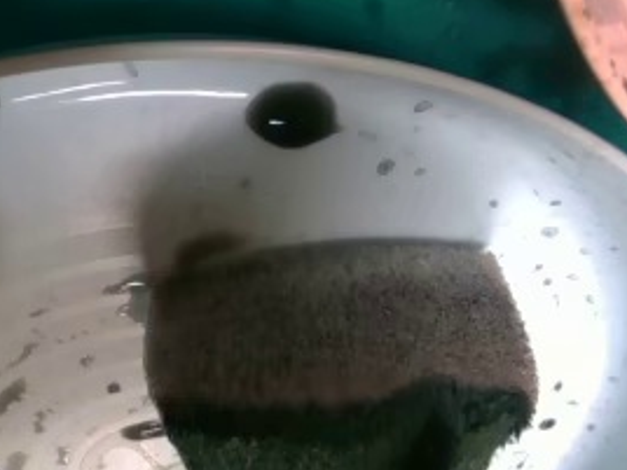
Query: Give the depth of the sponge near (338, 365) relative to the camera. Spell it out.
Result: Nine centimetres
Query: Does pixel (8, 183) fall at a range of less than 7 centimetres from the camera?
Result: No
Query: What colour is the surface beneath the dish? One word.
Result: Green
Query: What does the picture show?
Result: A dark, spongy-looking block rests in a pale, shiny dish spotted with dark drops, on a green surface.
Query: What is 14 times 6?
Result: It's 84.
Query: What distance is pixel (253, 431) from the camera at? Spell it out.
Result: Nine centimetres
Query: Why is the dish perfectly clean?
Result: It isn't; it has dark spots on it.
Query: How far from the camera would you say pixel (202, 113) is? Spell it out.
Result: Nine centimetres
